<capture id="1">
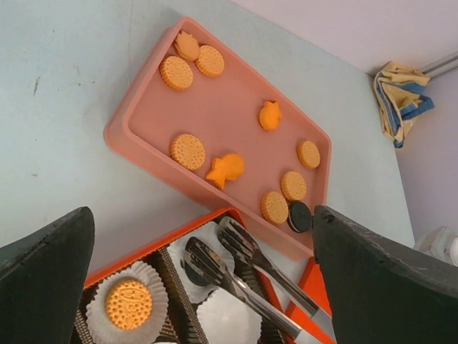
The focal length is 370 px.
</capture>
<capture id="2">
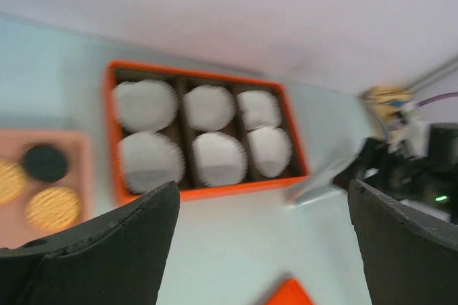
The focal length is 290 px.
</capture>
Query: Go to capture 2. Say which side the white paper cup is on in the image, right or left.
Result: left
